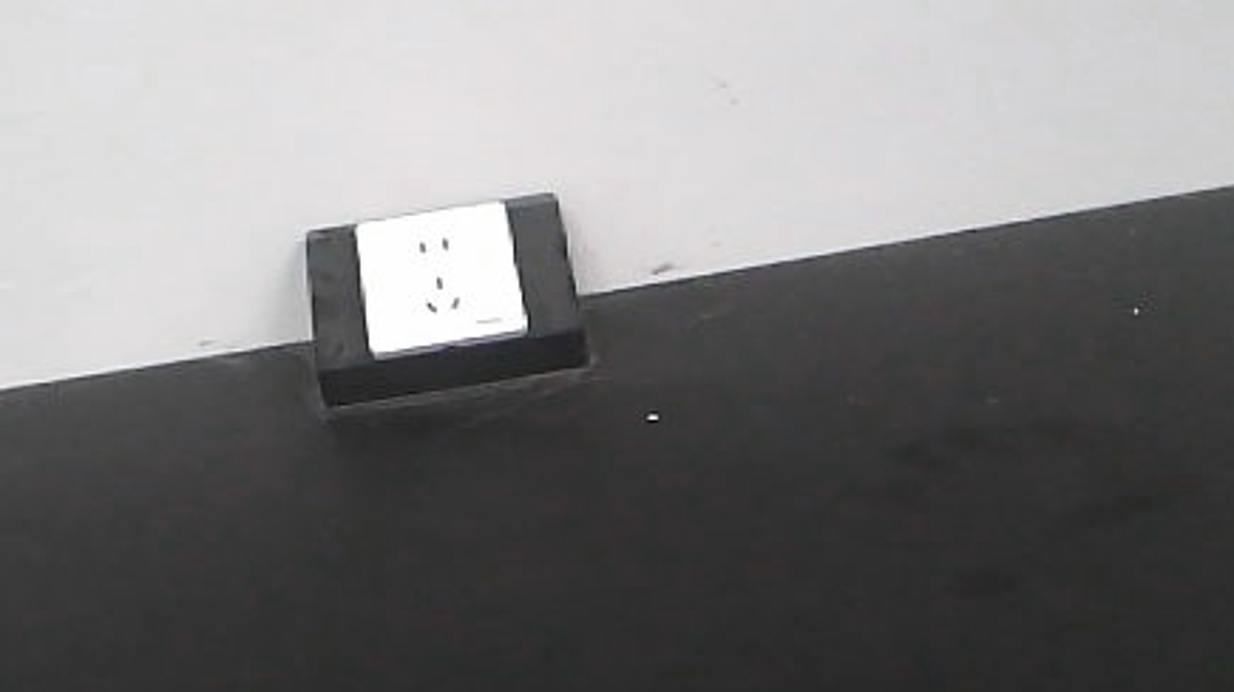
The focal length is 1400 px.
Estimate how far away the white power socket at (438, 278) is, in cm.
76.5
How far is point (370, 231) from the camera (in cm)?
77.8
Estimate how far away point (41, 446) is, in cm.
76.4
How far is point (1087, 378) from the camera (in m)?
0.681
